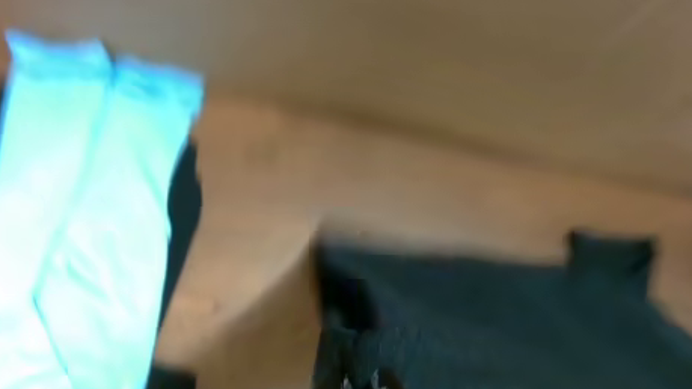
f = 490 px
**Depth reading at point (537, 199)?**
around 64.1 cm

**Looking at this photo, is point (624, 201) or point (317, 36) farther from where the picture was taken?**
point (624, 201)

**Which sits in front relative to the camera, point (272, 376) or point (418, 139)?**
point (272, 376)

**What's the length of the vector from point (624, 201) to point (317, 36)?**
around 48.2 cm

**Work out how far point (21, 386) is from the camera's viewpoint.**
around 43.1 cm

